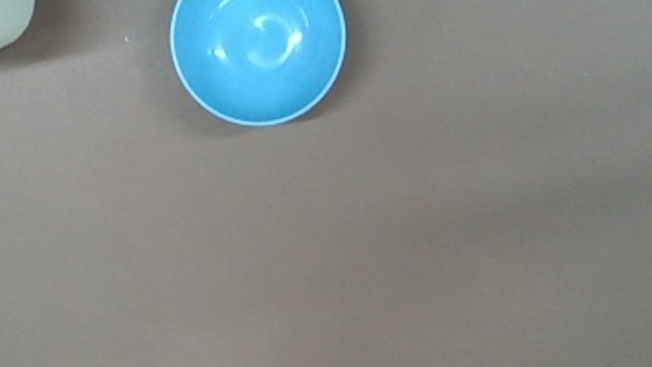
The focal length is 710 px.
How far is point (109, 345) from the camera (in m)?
0.644
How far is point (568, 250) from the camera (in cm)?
61.7
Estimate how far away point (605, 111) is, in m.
0.597
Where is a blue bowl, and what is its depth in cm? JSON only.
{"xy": [259, 30], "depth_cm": 57.9}
